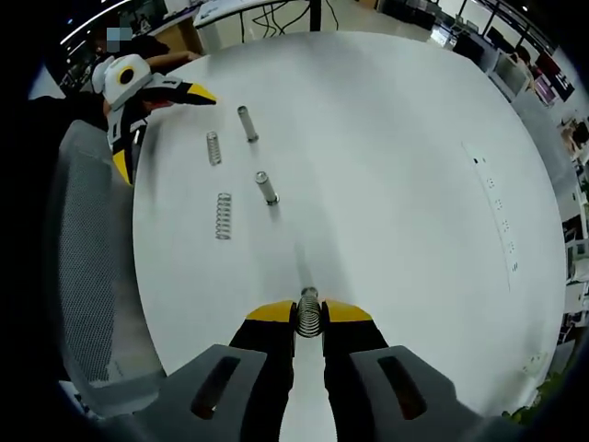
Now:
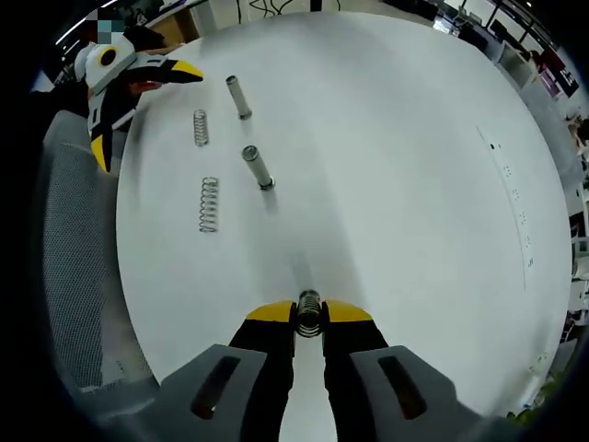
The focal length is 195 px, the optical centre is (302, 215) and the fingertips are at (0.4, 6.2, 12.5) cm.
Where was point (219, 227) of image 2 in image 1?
[232, 235]
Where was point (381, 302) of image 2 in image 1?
[375, 306]
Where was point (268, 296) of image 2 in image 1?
[272, 296]
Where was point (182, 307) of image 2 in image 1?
[197, 304]
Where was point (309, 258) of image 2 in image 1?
[309, 263]
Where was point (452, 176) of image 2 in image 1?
[436, 190]
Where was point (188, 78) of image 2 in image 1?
[202, 101]
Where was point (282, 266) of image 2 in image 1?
[285, 270]
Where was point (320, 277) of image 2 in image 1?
[319, 281]
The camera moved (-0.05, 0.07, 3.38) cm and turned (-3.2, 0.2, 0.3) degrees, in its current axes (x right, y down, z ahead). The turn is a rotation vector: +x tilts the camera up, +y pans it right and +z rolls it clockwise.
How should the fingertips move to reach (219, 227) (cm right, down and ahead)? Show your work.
Same point in image 1: (232, 235)
Lens distortion: small
With the camera's turn undone = (232, 235) rotated by (3.2, -0.2, -0.3) degrees = (232, 224)
Parallax in x = 232 − 219 = 13 px
Pixels from centre = 232 − 302 = -70 px
Depth = (focal length × move right − pixels from centre × move ahead) / parallax = (195 × (-0.05) − (-70) × 3.38) / 13 = (-9.75 − (-236.6)) / 13 = 226.85 / 13 = 17.4 cm
Right of the camera ≈ -7.9 cm
Down from the camera ≈ 1.1 cm
Offset = (right, down, depth) − fingertips = (-7.9, 1.1, 17.4) − (0.4, 6.2, 12.5) = (-8.3, -5.1, 4.9) cm
Between the fingers? no
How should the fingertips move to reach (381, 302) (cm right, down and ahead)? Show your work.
Same point in image 1: (375, 306)
Lens distortion: too large to triangulate
Estimated depth ≈ 14.9 cm
Right of the camera ≈ 7.0 cm
Down from the camera ≈ 7.7 cm
Offset = (right, down, depth) − fingertips = (7.0, 7.7, 14.9) − (0.4, 6.2, 12.5) = (6.6, 1.5, 2.4) cm
Between the fingers? no
